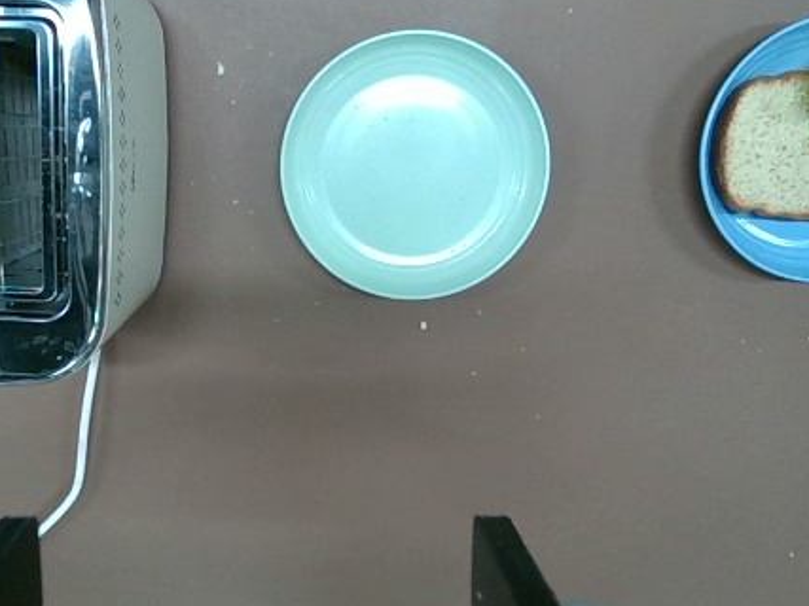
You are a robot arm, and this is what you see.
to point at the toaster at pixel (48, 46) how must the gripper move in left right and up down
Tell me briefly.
Approximately 12.2 centimetres left and 15.0 centimetres up.
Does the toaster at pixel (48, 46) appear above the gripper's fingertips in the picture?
Yes.
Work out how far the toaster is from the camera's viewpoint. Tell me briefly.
37.6 centimetres or so.
